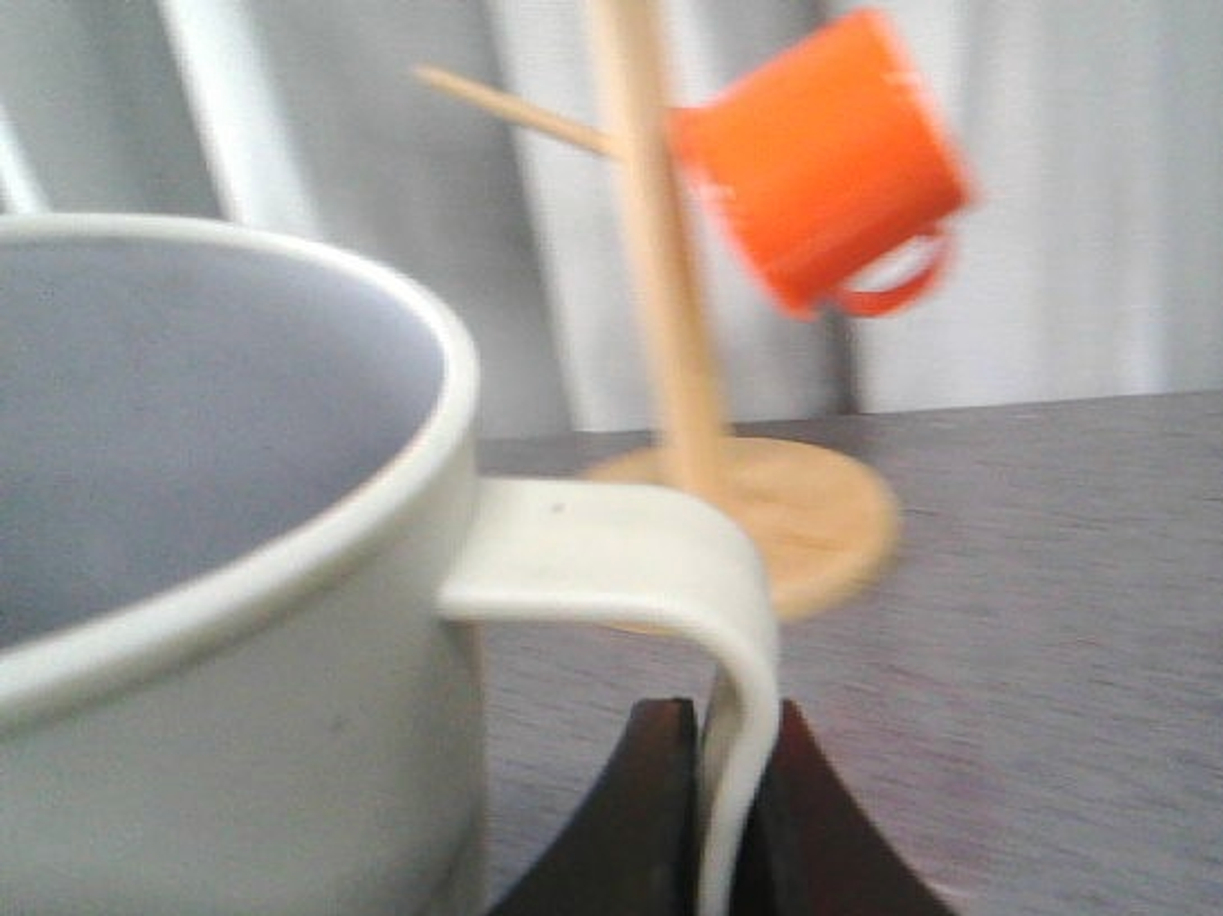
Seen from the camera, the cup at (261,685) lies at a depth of 6.6 centimetres.
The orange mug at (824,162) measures 6.5 centimetres across.
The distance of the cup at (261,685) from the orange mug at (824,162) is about 27.9 centimetres.
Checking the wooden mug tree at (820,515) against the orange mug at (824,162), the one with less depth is the orange mug.
